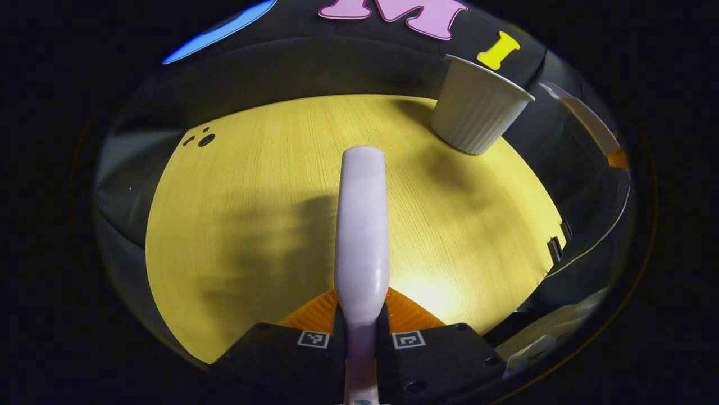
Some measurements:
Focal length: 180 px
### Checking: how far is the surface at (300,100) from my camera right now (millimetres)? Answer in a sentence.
Relative to the camera, the surface at (300,100) sits at a depth of 351 mm.

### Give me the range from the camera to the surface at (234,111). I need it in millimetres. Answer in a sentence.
The depth of the surface at (234,111) is 305 mm.

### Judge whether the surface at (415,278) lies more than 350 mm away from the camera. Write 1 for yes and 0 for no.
0

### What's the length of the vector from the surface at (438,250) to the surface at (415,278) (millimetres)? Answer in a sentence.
A string stretched from the surface at (438,250) to the surface at (415,278) would measure 54 mm.

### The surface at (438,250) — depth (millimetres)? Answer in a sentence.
The z-distance from the camera to the surface at (438,250) is 214 mm.

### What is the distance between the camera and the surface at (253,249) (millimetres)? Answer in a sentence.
As far as I can tell, the surface at (253,249) is 184 mm from the camera.

